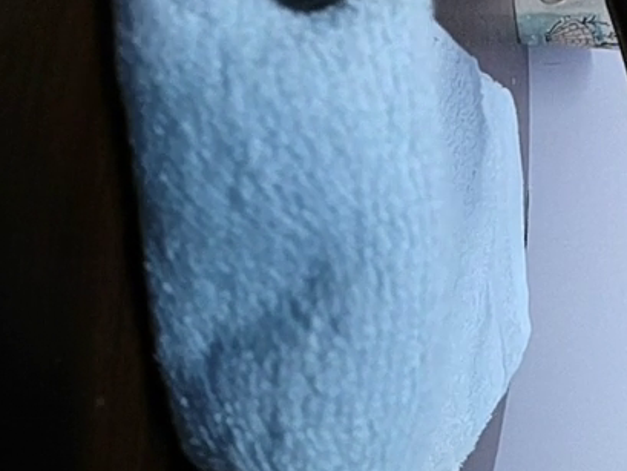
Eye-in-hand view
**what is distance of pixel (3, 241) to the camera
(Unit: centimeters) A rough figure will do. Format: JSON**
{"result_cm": 5}

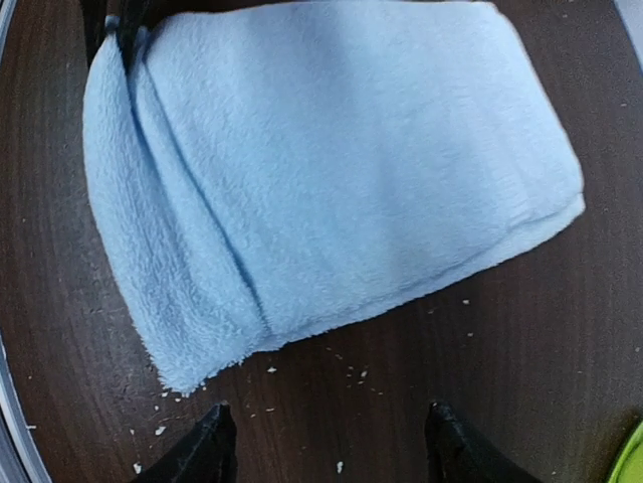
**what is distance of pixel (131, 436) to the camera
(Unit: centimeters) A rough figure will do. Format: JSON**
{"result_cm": 14}

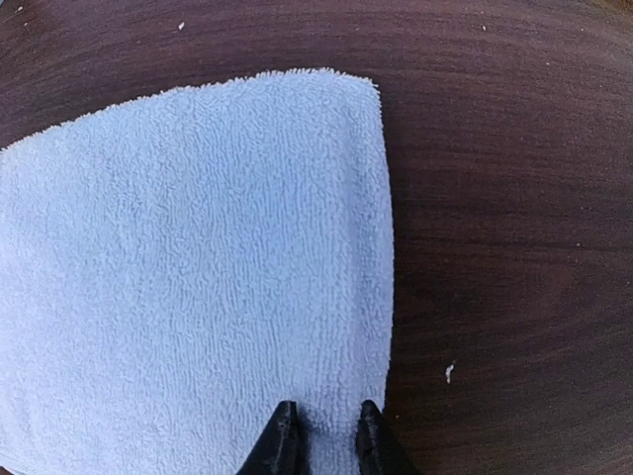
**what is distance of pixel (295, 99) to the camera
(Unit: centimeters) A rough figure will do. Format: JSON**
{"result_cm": 11}

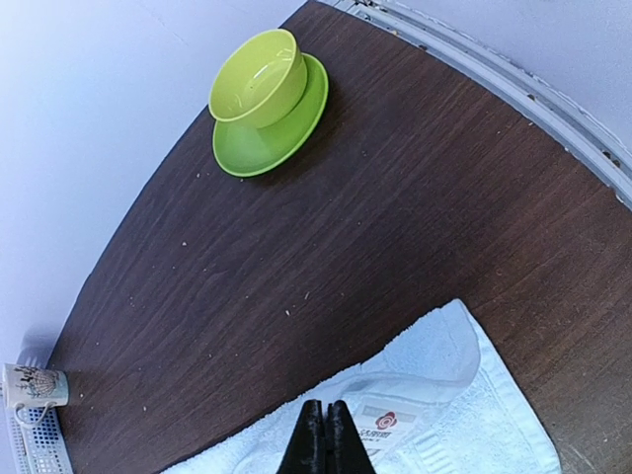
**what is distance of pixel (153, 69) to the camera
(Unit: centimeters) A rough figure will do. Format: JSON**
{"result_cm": 35}

